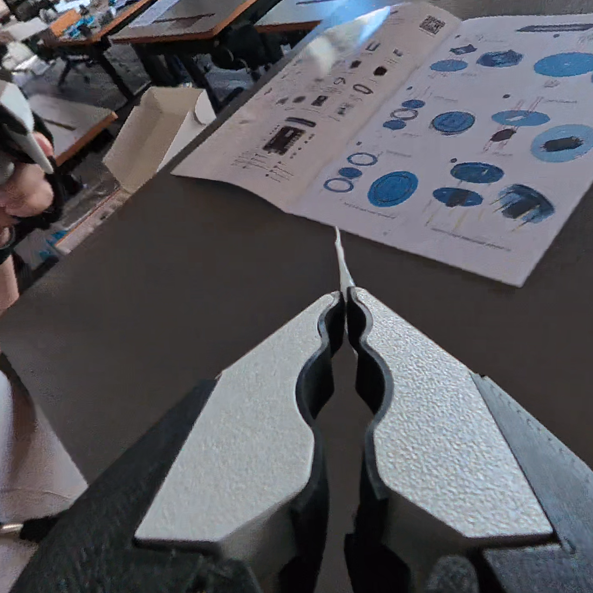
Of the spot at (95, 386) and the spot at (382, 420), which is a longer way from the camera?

The spot at (95, 386).

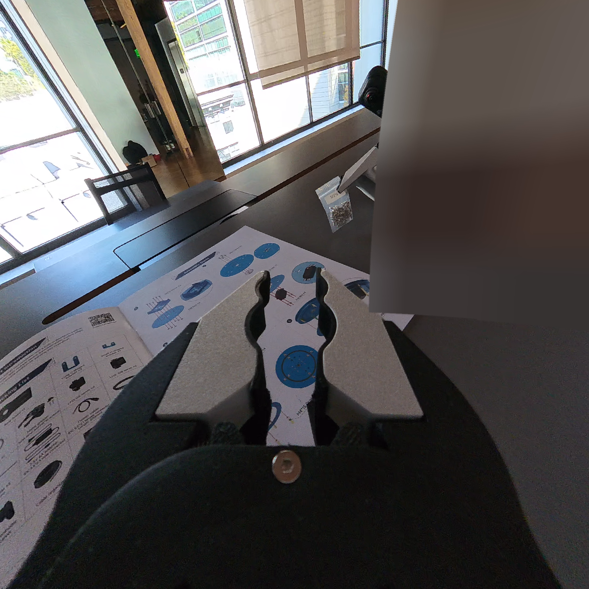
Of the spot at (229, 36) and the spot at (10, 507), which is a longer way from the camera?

The spot at (229, 36).

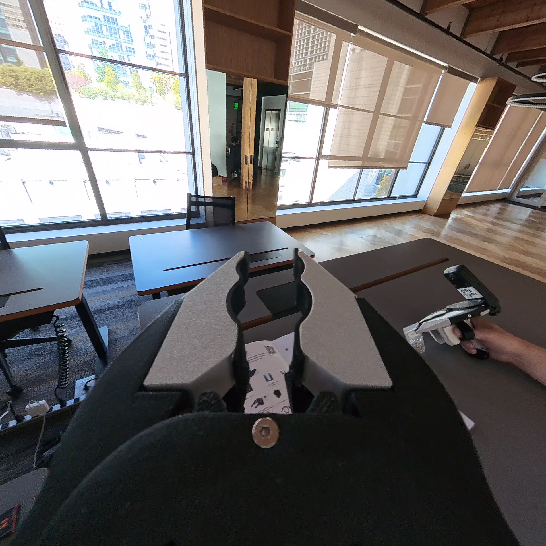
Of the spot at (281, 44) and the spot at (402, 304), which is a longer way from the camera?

The spot at (281, 44).

